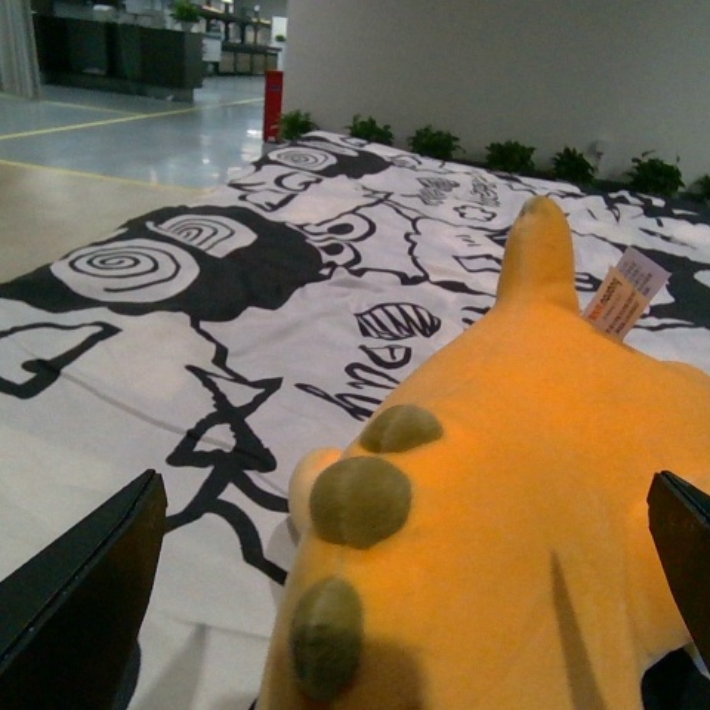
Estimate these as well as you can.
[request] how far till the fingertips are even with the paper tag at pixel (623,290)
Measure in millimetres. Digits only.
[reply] 150
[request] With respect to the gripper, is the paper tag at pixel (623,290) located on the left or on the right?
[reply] right
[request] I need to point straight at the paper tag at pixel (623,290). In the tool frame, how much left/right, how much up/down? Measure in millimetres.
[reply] right 104, down 27
